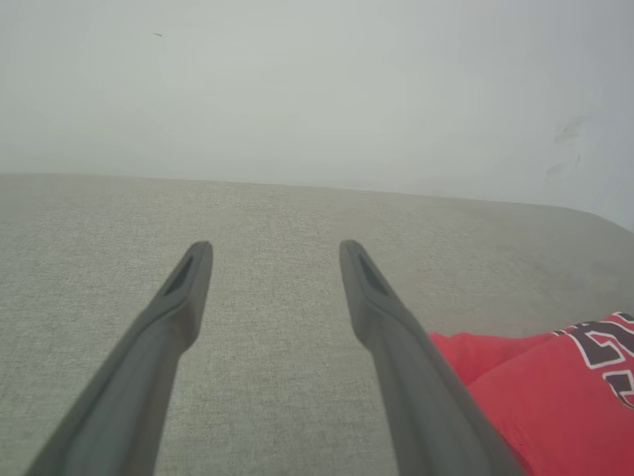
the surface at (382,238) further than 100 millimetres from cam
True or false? true
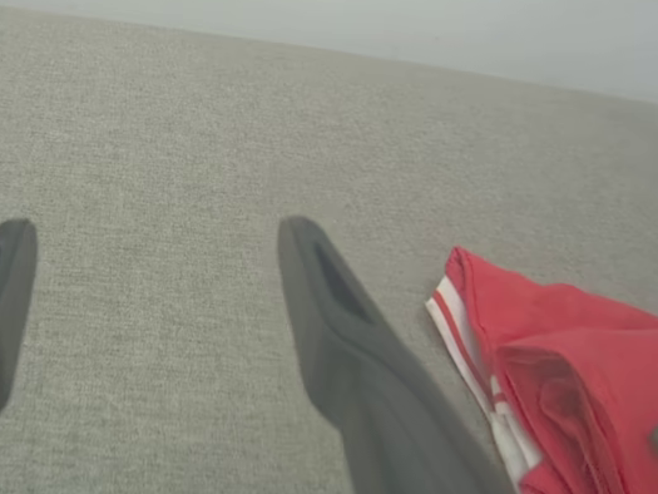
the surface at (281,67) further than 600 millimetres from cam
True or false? false
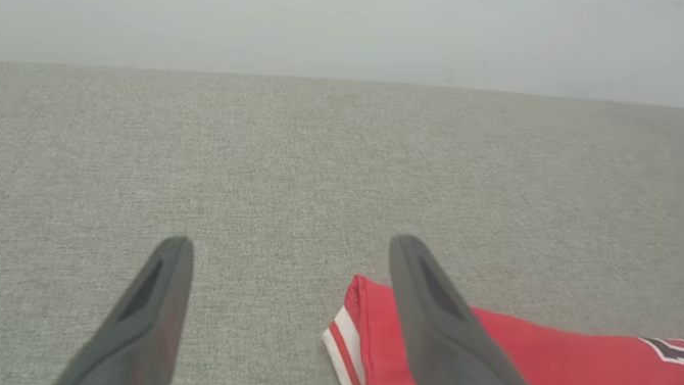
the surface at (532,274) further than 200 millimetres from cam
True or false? true
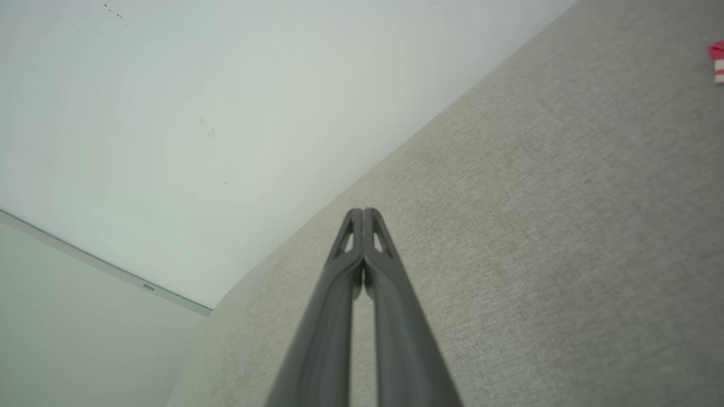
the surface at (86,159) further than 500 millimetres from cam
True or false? true
